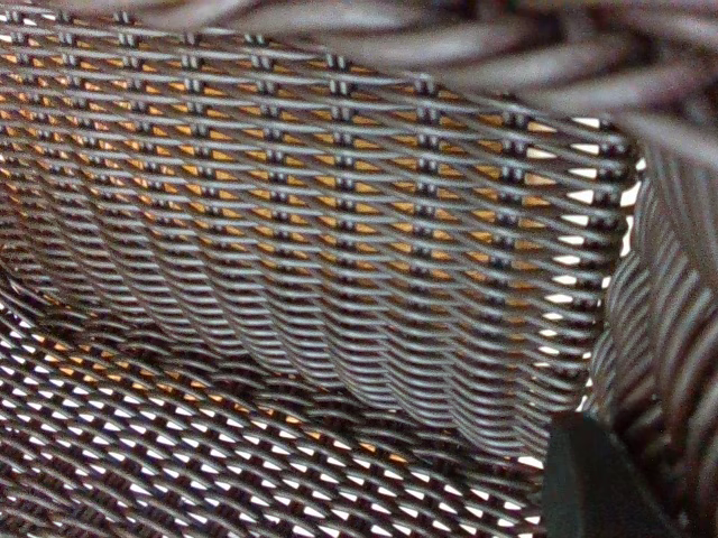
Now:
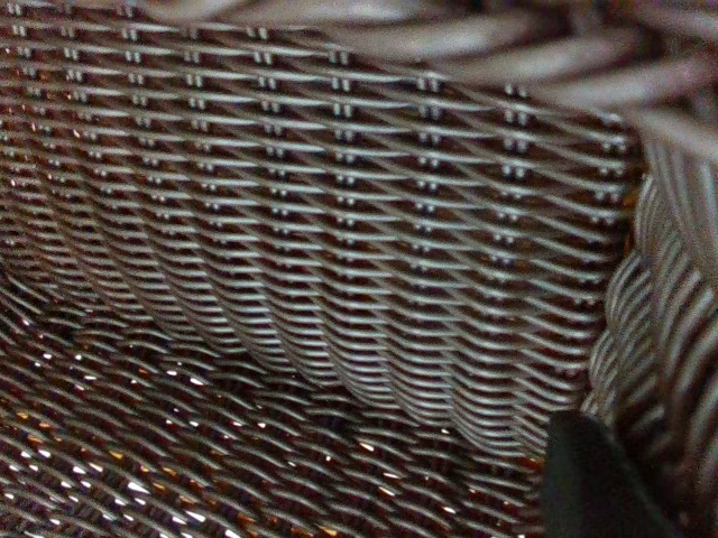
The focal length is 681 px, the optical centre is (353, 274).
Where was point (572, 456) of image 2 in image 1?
on the gripper
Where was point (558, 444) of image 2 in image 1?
on the gripper
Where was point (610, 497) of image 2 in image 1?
on the gripper
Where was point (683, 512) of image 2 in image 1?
on the gripper
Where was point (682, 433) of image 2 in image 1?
on the gripper
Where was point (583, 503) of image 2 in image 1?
on the gripper
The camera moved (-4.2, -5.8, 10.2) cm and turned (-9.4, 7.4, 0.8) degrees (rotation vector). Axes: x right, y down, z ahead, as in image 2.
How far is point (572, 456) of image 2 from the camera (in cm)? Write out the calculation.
In image 1: it moves with the camera, so can't triangulate
Depth ≈ 10.6 cm
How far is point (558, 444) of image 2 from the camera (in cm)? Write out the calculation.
In image 1: it moves with the camera, so can't triangulate
Depth ≈ 11.3 cm
